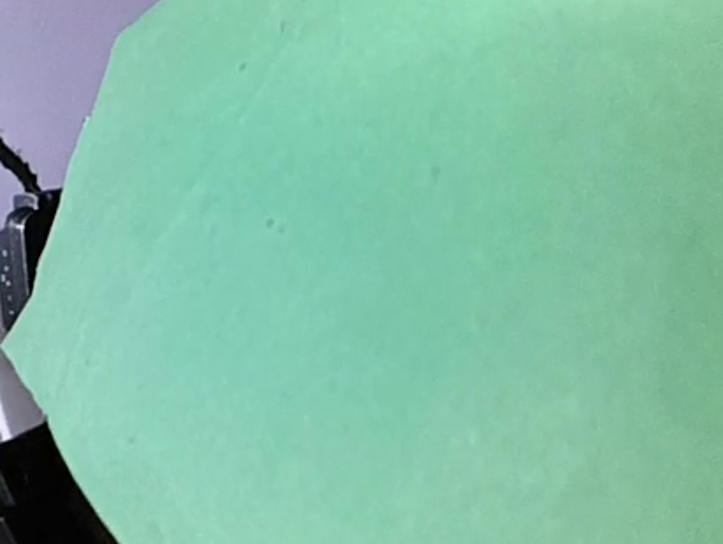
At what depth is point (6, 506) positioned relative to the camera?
0.517 feet

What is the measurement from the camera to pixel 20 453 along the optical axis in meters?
0.161

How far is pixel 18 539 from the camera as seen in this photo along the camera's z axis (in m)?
0.157

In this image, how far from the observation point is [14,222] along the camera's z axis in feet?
0.572

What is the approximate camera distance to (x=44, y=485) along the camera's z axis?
165 mm

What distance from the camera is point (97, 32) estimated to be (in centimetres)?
49.7

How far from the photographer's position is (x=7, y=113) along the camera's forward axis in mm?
454

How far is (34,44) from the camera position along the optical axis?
46.3 cm

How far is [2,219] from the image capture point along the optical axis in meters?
0.458
